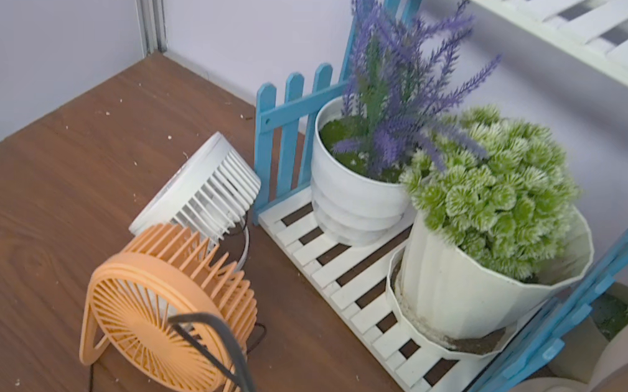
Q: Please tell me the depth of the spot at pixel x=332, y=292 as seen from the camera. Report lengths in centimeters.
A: Its depth is about 45.2 centimeters.
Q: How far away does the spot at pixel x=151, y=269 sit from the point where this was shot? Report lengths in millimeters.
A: Maybe 270 millimeters.
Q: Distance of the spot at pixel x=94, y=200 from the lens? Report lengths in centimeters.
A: 48.5 centimeters from the camera.
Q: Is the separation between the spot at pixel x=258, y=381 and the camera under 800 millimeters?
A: Yes.
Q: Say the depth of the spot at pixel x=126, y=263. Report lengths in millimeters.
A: It's 273 millimeters away.
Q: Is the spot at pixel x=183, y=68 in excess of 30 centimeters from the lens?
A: Yes.
